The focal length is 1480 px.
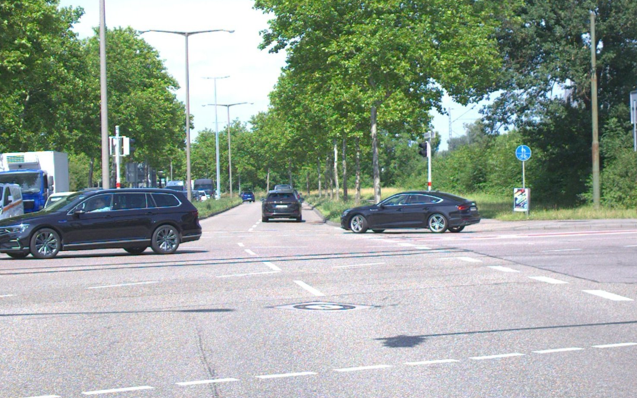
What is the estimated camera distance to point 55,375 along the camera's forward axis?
37.1 ft

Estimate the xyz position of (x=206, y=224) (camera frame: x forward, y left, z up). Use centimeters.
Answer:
(3281, 250, -55)

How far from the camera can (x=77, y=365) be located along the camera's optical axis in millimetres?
11822

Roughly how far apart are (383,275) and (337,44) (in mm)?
38198

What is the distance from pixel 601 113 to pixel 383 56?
13529 mm

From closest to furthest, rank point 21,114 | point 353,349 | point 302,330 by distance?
point 353,349
point 302,330
point 21,114

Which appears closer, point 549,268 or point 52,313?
point 52,313

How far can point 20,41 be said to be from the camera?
5108 cm

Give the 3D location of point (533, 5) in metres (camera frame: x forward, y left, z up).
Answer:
(59.14, -8.59, 7.70)

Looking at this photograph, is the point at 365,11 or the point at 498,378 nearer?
the point at 498,378

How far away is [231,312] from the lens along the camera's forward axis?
16.3m

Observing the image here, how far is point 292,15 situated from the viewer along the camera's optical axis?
2358 inches

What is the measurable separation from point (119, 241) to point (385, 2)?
1072 inches

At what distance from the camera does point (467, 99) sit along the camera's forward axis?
61.8 m

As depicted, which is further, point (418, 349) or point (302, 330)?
point (302, 330)

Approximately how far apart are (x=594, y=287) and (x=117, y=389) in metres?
10.8

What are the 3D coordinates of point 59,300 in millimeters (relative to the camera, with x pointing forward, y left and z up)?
(18386, 3230, -1254)

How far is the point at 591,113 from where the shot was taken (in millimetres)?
67952

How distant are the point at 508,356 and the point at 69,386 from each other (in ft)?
12.6

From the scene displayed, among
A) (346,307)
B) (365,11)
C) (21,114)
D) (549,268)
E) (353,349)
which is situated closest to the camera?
(353,349)

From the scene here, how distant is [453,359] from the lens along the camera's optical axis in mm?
12178

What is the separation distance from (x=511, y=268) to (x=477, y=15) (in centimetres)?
3461

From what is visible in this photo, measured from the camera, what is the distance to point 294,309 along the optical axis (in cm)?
1670
